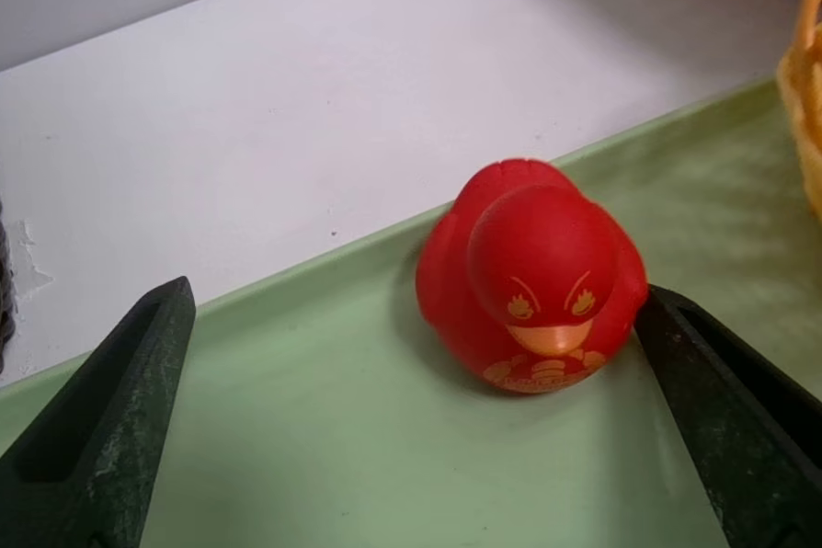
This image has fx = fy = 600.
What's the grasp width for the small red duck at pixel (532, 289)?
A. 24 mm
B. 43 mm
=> B. 43 mm
